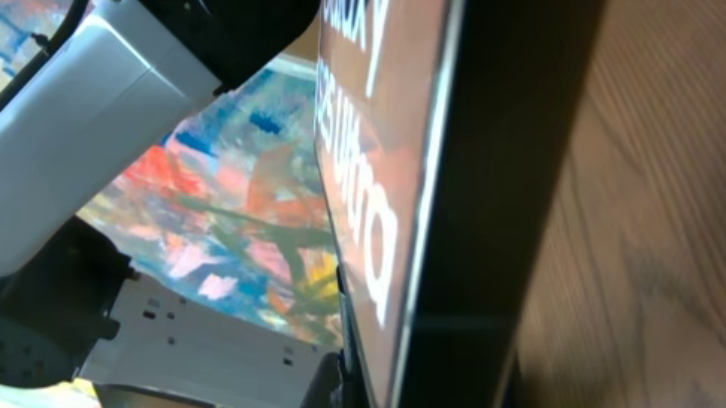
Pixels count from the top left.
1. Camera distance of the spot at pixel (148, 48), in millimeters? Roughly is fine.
Roughly 184 mm.
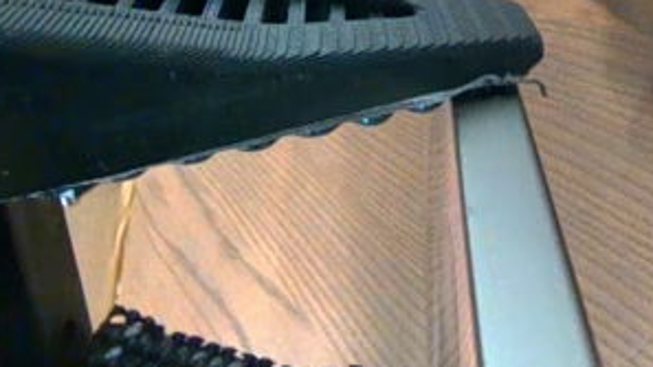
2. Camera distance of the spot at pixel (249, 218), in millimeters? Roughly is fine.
Roughly 468 mm.
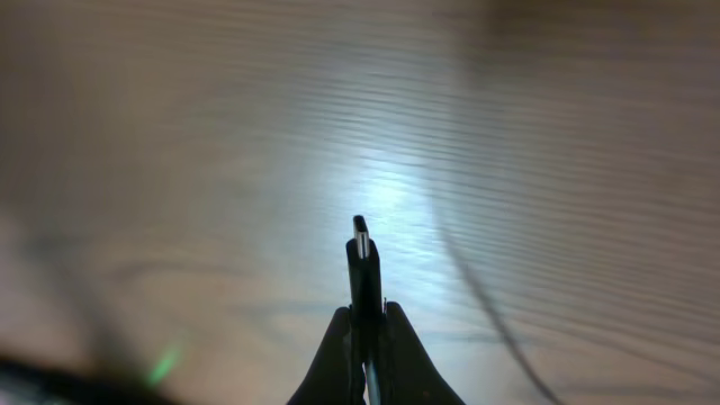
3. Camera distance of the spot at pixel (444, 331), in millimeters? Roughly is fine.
Roughly 218 mm.
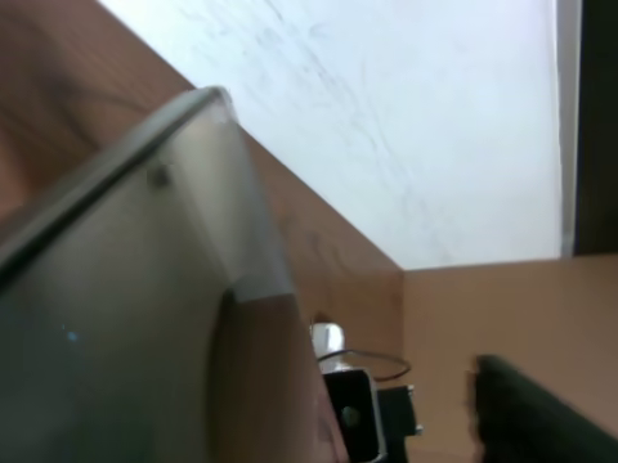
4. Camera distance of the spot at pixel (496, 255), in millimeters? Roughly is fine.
Roughly 938 mm.
